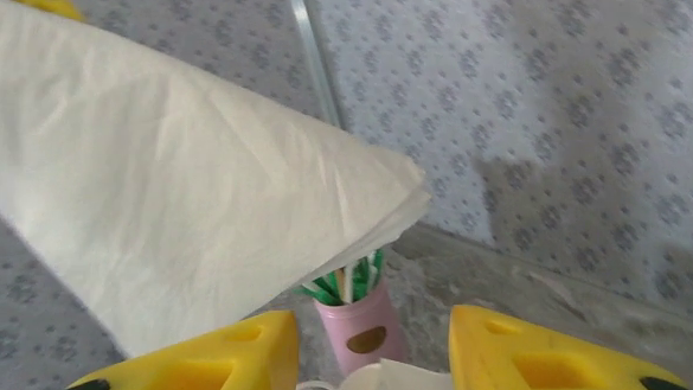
the white sheet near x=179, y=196 forward separation from the gripper tips along the gripper's pointing direction (centimeters) = 11
the white sheet L-R distance from jaws (centimeters) = left: 9
